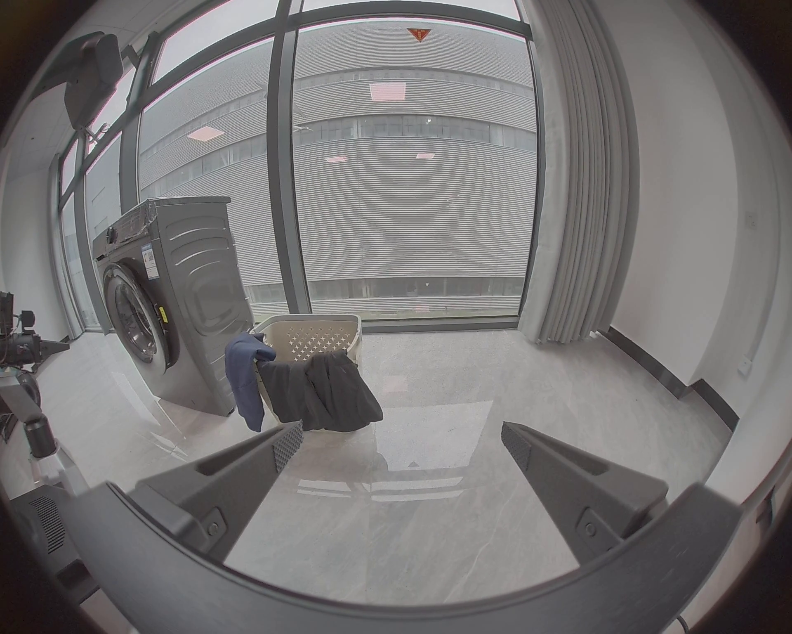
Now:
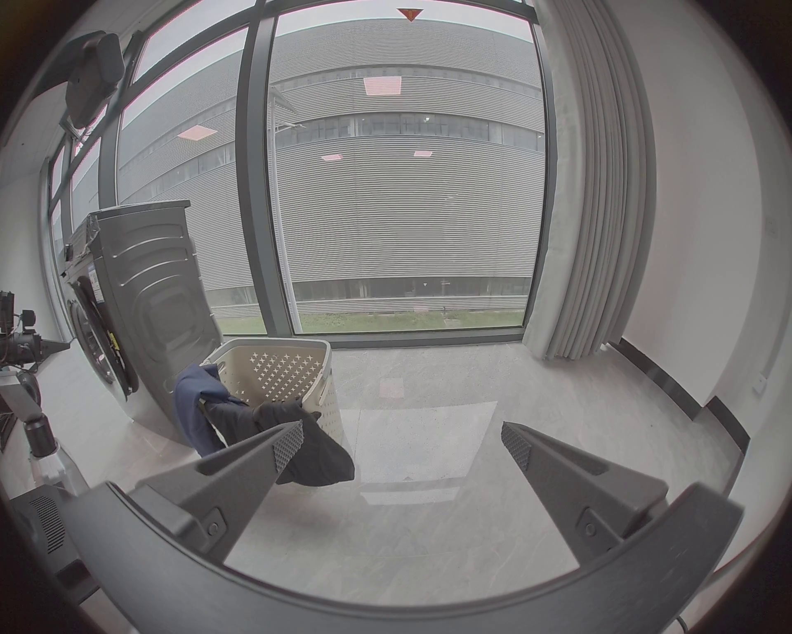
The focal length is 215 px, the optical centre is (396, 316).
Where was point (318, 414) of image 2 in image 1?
[357, 365]
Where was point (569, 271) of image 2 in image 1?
[556, 264]
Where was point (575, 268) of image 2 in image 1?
[561, 261]
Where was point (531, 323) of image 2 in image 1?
[525, 311]
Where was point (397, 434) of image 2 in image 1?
[411, 399]
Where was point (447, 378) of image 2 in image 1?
[452, 356]
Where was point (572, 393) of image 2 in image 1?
[561, 370]
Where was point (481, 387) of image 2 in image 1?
[481, 363]
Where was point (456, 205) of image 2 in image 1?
[458, 208]
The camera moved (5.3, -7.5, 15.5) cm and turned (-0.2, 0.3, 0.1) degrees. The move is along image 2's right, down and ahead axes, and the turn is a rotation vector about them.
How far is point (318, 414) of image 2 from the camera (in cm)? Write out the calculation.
In image 1: (357, 365)
Lens distortion: too large to triangulate
Depth ~ 42.1 cm
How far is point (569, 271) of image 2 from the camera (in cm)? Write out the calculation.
In image 1: (556, 264)
Lens distortion: too large to triangulate
Depth ~ 77.7 cm
